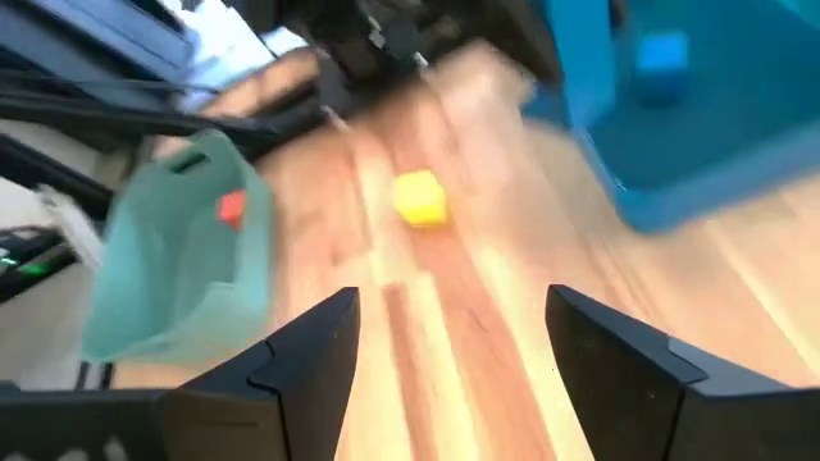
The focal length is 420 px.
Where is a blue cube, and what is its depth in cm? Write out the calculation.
Location: (661, 55)
Edge pixels: (660, 33), (660, 105)
Size in pixels = 105 − 33 = 72 px
Real size ≈ 4.8 cm
Distance = focal length × real size ÷ size in pixels = 420 × 4.8 ÷ 72 = 28.0 cm
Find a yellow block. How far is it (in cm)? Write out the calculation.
Location: (419, 199)
Edge pixels: (414, 173), (423, 226)
Size in pixels = √((423 − 414)² + (226 − 173)²) = 54 px
Real size ≈ 4.3 cm
Distance = focal length × real size ÷ size in pixels = 420 × 4.3 ÷ 54 = 33.4 cm
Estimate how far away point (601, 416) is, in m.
0.080
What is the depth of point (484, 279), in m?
0.300
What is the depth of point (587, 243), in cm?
28.0
